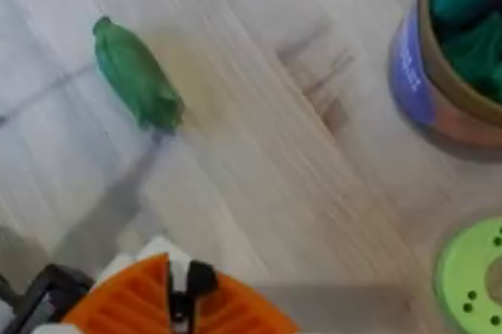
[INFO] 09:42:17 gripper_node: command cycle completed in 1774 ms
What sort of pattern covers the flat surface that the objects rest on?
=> The surface has a pale wood-grain pattern with some darker streaks.
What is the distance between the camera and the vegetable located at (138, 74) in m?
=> 0.384
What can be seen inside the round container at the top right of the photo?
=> Some dark green material is inside the container.
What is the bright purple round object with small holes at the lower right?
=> The round object with small holes is lime green, not purple.
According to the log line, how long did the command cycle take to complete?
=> The command cycle took 1774 ms.
